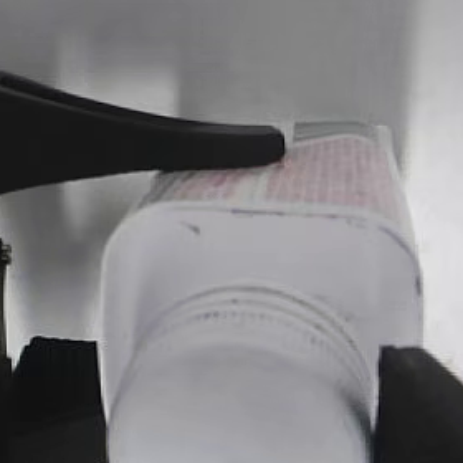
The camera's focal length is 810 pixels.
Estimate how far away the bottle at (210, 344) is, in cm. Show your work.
True span ≈ 5.5 cm
Endpoints: (100, 344), (415, 344)
Apparent span = 415 - 100 = 315 px
Depth = focal length × true span / apparent span = 810 × 5.5 / 315 = 14.1 cm
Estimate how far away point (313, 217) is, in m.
0.136
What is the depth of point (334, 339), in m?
0.123
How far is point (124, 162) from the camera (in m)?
0.167
